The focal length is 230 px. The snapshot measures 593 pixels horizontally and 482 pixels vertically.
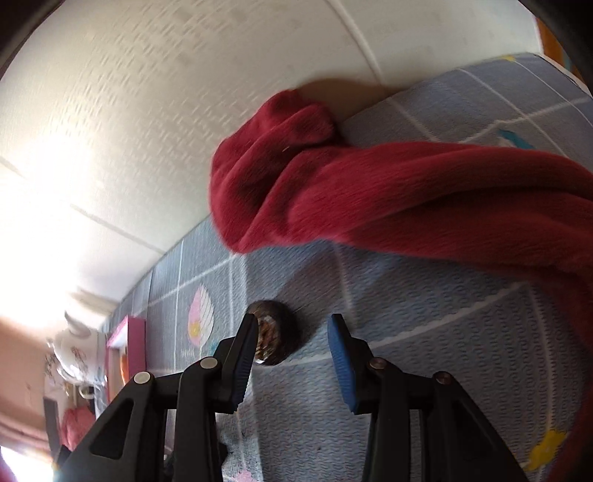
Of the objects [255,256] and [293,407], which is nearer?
[293,407]

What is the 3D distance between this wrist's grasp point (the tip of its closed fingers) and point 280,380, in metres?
0.046

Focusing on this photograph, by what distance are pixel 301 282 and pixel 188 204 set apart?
0.197 meters

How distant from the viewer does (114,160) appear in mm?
183

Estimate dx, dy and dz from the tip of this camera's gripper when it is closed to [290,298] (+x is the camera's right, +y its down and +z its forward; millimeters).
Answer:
(-2, -9, 29)

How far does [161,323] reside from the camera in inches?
10.48

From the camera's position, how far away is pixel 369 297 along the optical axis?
0.126 m

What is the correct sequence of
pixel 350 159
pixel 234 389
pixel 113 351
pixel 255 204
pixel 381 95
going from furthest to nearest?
pixel 113 351
pixel 381 95
pixel 255 204
pixel 350 159
pixel 234 389

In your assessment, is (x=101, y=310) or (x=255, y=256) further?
(x=101, y=310)

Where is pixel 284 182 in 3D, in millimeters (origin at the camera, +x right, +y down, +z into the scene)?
(-5, -47, 135)

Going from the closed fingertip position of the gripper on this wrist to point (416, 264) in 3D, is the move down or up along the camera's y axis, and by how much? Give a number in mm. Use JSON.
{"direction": "up", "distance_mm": 33}

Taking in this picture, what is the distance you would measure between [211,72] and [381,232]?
0.628 ft

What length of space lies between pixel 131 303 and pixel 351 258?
1.469 ft

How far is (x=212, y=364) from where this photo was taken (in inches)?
2.97

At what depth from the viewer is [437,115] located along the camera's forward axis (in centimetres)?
13.4

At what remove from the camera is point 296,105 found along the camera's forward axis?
159mm

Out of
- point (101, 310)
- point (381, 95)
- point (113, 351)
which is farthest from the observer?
point (101, 310)

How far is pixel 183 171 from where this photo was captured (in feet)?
0.736

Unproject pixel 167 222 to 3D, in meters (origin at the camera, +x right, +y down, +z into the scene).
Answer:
(-0.176, -0.052, 0.285)

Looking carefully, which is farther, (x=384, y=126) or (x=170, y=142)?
(x=170, y=142)

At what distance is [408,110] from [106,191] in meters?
0.354

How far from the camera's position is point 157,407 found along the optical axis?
2.25 inches

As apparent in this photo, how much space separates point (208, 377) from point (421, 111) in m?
0.236

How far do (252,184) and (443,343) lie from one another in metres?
0.148

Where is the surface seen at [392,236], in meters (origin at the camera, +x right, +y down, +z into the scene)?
(0.045, -0.010, 0.095)

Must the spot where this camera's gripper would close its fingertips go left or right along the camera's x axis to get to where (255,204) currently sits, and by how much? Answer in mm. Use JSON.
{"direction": "left", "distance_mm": 25}

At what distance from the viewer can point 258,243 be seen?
0.484 ft
